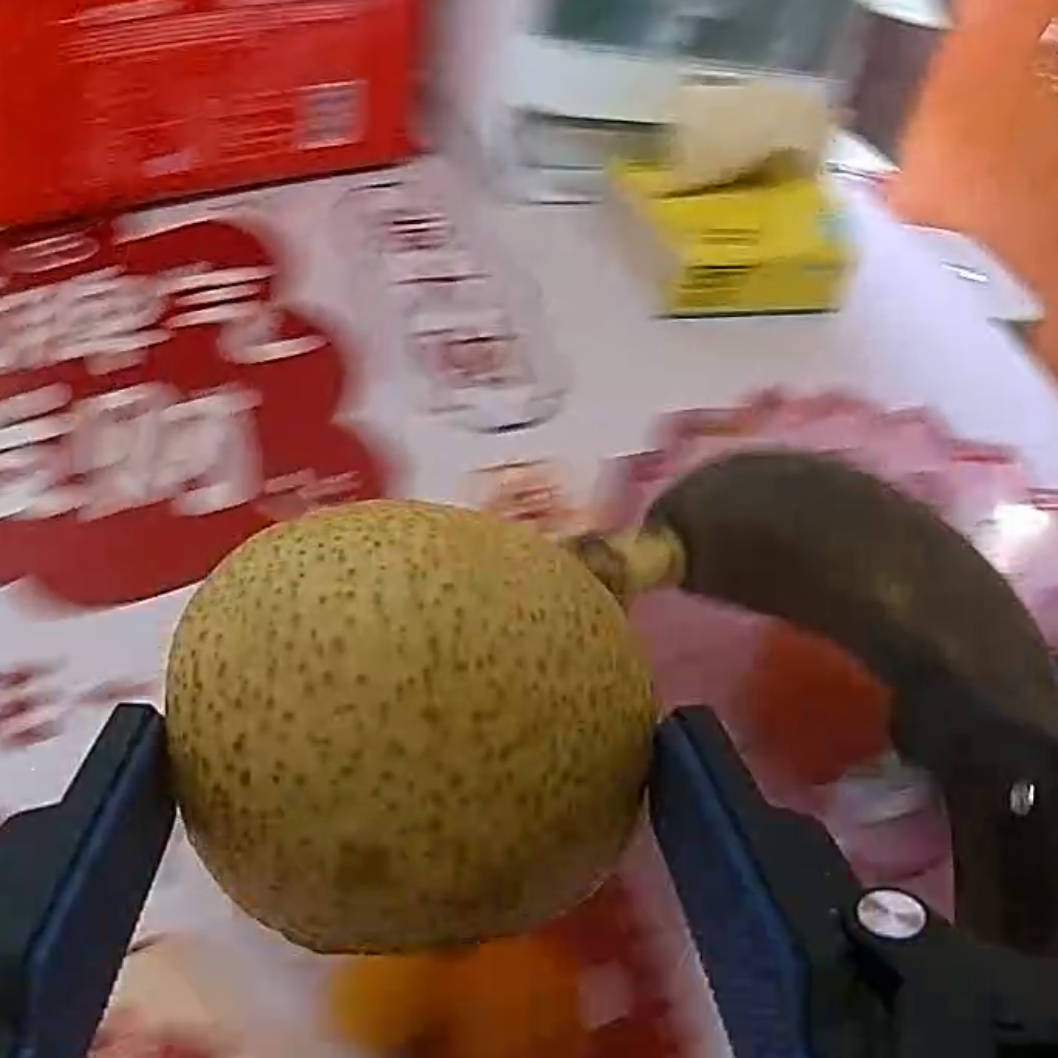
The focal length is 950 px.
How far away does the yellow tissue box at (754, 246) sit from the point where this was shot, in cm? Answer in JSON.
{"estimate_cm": 48.7}
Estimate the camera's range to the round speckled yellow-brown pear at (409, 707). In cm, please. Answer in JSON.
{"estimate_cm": 9.3}
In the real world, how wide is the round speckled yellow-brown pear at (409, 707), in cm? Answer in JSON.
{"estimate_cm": 5.5}
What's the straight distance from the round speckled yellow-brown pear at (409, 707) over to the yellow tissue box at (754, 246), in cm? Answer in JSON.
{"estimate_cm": 46.5}
